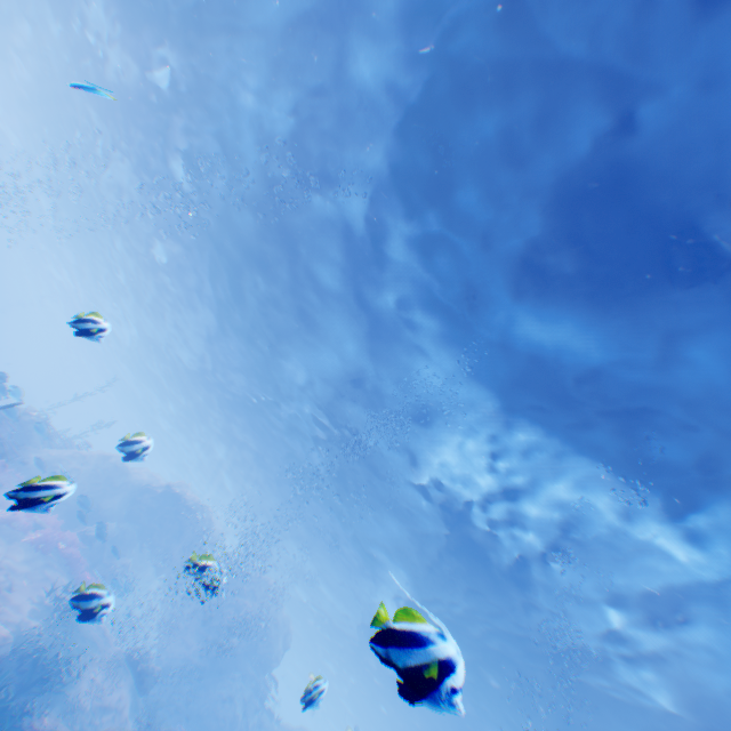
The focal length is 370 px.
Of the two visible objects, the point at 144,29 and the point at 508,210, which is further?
the point at 144,29

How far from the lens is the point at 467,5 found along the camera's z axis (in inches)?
293

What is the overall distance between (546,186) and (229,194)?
12.7 metres

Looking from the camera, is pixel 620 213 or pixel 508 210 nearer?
pixel 620 213

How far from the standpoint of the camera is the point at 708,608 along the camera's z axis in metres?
9.07

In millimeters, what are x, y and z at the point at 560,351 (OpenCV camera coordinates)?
(4774, -350, 8961)

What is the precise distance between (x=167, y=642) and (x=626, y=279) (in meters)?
28.8

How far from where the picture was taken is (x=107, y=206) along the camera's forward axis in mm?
25281

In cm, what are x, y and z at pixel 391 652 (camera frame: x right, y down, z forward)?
(15, 171, 217)

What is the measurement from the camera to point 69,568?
52.5 feet

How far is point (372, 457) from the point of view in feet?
53.0

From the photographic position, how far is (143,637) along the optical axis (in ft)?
108

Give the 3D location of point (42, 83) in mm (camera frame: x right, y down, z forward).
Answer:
(-21394, -18668, 24234)

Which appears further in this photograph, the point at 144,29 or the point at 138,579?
the point at 138,579

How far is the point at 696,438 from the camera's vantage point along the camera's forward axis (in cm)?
781

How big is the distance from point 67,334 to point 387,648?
77298 millimetres

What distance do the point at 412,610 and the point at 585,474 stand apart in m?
9.50

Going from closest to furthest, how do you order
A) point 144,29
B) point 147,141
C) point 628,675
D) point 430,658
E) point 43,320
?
point 430,658 → point 628,675 → point 144,29 → point 147,141 → point 43,320

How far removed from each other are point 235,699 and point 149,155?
2923cm

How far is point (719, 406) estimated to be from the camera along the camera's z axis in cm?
733

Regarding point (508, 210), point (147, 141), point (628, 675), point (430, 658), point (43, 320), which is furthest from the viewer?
point (43, 320)

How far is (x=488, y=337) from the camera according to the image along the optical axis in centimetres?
1010

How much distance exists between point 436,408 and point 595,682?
10998mm
